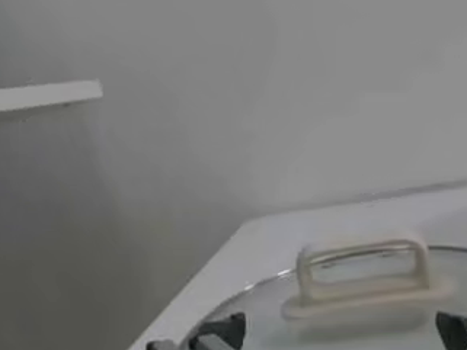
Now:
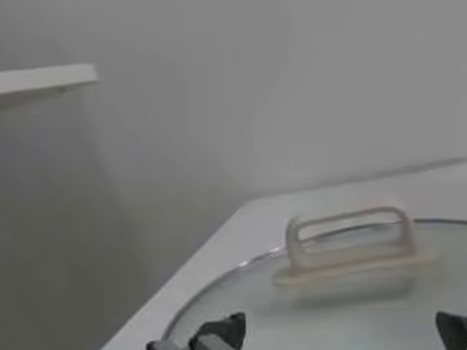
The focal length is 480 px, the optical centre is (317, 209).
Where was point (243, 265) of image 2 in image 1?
[248, 288]
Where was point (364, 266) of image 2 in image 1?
[376, 299]
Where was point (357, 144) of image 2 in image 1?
[362, 165]
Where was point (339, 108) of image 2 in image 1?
[345, 128]
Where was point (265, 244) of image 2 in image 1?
[269, 267]
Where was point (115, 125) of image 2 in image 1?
[118, 140]
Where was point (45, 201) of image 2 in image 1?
[44, 214]
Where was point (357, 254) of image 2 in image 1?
[368, 286]
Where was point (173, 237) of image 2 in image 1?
[173, 254]
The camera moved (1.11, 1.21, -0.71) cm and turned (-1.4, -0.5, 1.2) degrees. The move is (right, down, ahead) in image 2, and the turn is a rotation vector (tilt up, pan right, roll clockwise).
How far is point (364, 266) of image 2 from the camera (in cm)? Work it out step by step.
In image 1: (376, 299)
Lens distortion: small
Without the rotation = (376, 299) rotated by (1.4, 0.5, -1.2) degrees = (382, 286)
Shift in y = 286 - 266 = 20 px
Pixels from centre = 286 - 209 = 77 px
Depth = (focal length * move down - pixels from centre * move ahead) / shift = (480 * 1.21 - 77 * (-0.71)) / 20 = (580.8 - (-54.67)) / 20 = 635.47 / 20 = 31.8 cm
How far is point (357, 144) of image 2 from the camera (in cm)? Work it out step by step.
In image 1: (362, 165)
Lens distortion: small
Without the rotation = (362, 165) rotated by (1.4, 0.5, -1.2) degrees = (365, 152)
Shift in x = 365 - 357 = 8 px, too small to triangulate
Depth ≈ 67.8 cm
